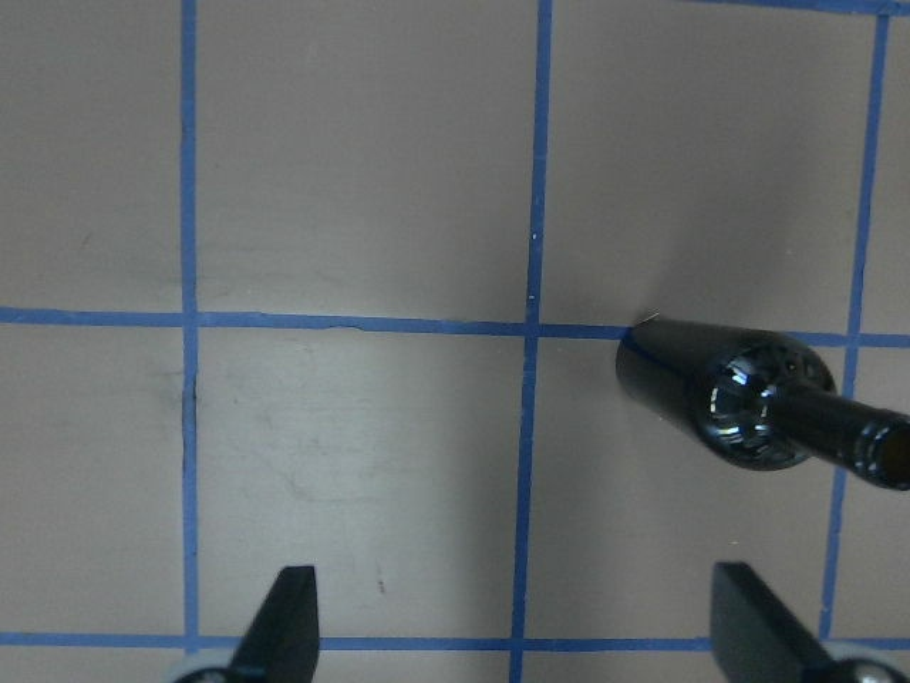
My fingers reach the bottle once I move 12.7 centimeters to the right, 1.8 centimeters up and 16.1 centimeters forward.
